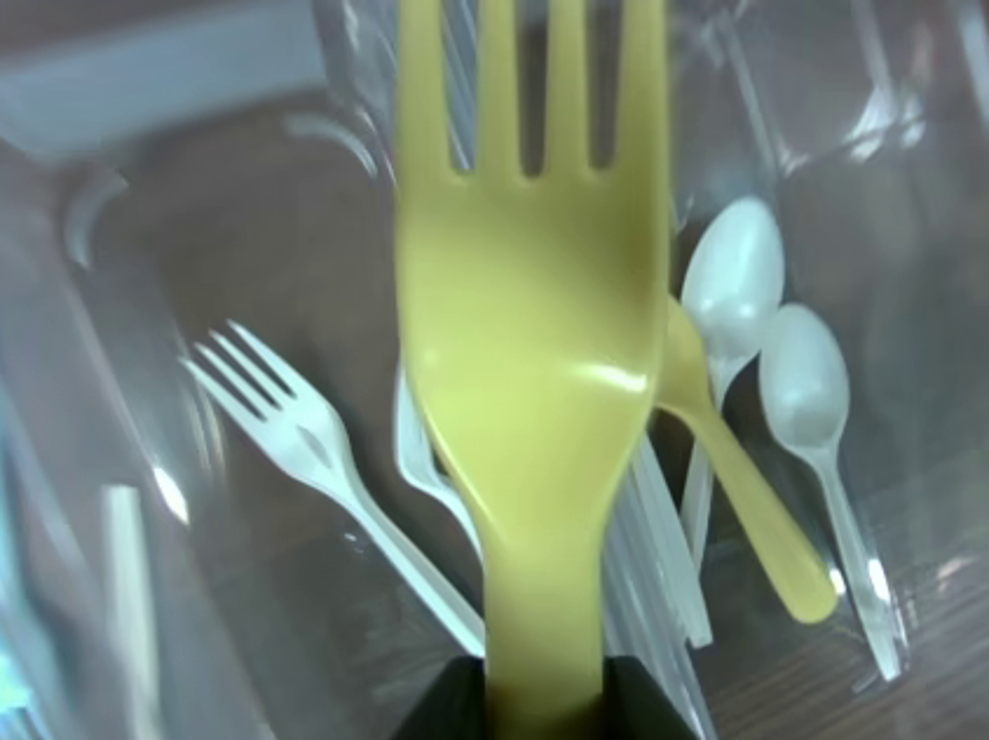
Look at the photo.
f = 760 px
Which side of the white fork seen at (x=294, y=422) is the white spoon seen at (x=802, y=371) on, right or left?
Right.

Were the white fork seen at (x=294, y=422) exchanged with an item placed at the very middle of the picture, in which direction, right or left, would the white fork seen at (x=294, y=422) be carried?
Right.

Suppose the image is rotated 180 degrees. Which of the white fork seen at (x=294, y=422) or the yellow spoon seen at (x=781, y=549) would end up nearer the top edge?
The yellow spoon.

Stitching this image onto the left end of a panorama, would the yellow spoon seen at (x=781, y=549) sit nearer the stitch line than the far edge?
Yes.

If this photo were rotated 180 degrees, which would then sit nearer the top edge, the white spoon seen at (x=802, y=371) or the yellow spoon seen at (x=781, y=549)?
The yellow spoon.

